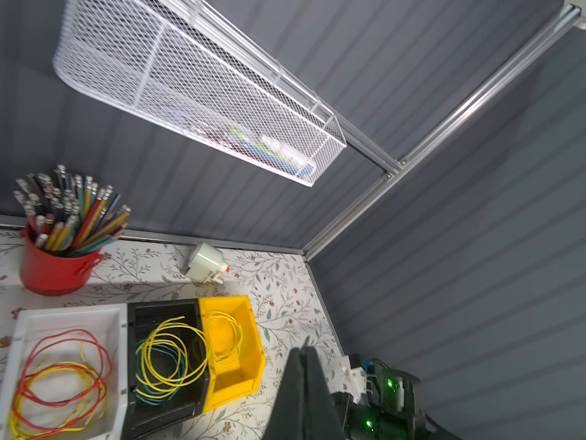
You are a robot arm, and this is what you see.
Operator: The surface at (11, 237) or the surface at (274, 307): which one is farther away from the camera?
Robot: surface at (274, 307)
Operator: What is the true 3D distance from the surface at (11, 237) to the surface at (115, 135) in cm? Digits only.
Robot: 24.4
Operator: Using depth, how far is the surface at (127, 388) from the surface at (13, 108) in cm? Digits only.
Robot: 40.4
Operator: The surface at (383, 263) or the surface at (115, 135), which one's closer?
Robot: surface at (115, 135)
